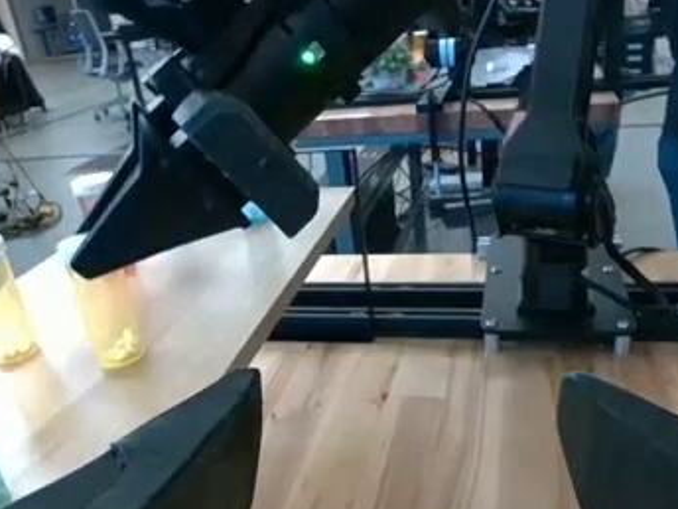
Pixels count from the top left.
- Would a 0.08 m advance of the gripper leave its fingertips short of the spot where they're even with the yellow bottle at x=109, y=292? Write 1 for yes and 0 for no.
- 1
- Would the yellow bottle need to be moved right to sit directly in line with the unmoving gripper? Write 1 for yes and 0 for no.
- 1
